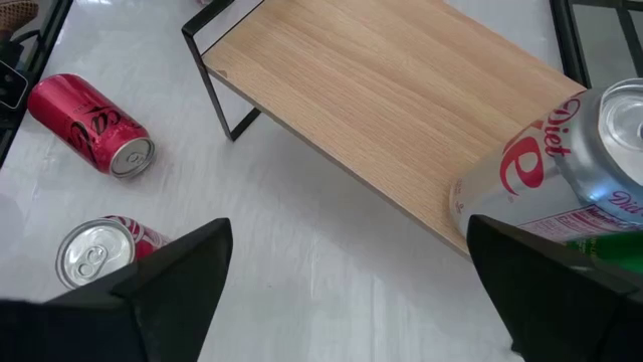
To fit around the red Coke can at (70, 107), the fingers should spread 61 mm.
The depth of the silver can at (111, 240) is 240 mm.
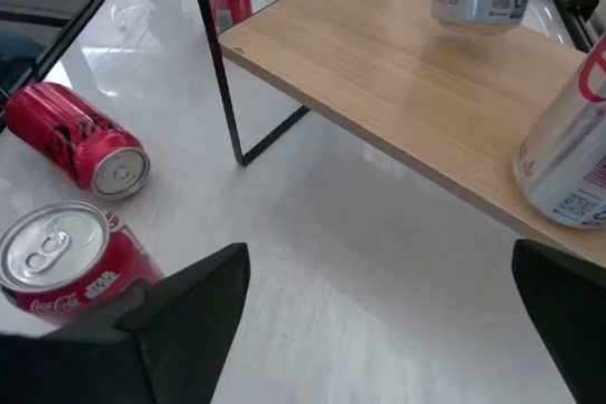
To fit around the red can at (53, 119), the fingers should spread 59 mm.
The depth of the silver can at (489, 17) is 260 mm.
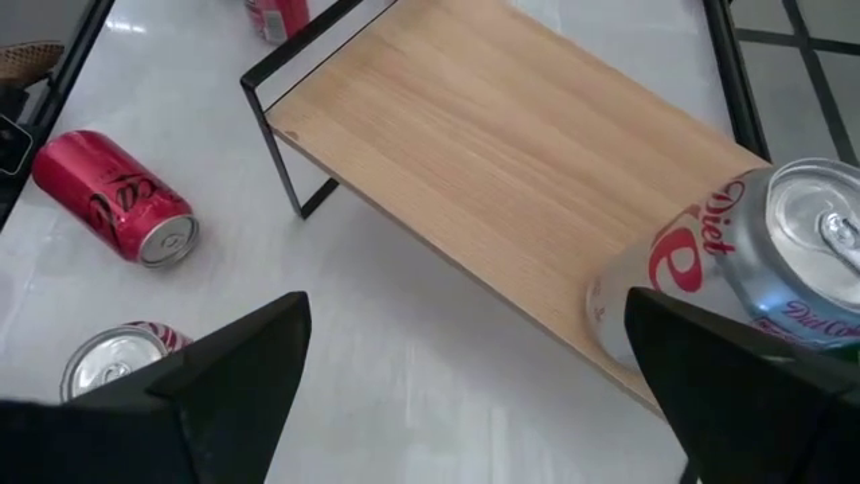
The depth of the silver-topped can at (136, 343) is 242 mm.
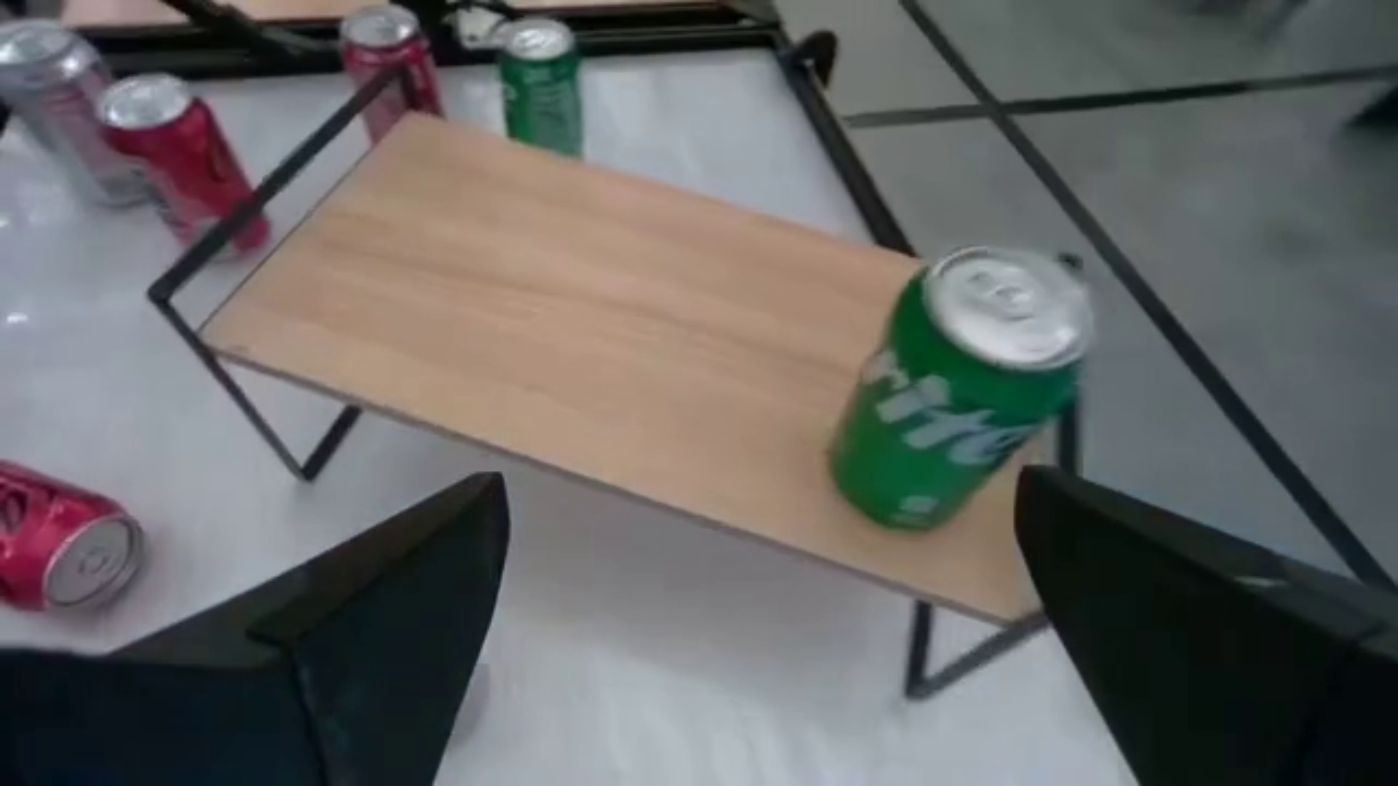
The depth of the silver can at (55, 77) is 476 mm.
